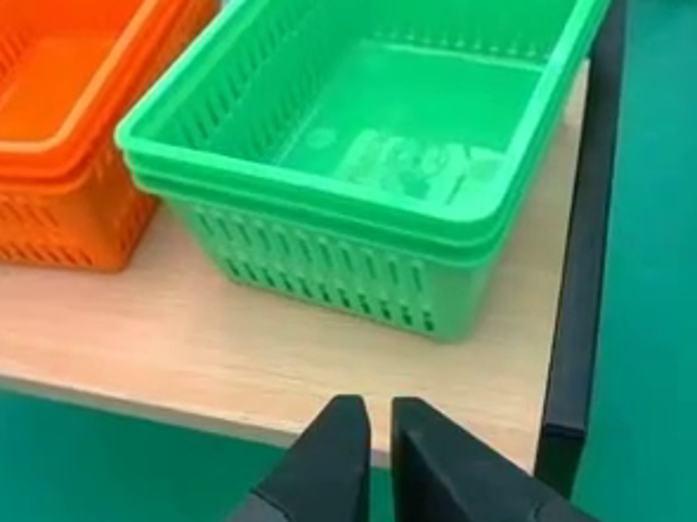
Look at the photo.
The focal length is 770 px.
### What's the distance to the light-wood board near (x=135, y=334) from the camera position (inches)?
I'd say 10.4 in.

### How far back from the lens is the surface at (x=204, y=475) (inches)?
I'd say 15.4 in.

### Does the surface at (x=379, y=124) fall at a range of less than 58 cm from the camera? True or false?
True

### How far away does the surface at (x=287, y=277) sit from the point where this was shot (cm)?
Approximately 24.9 cm.

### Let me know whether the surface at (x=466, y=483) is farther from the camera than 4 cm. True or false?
True

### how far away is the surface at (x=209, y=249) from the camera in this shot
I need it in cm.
It's roughly 25.4 cm from the lens.

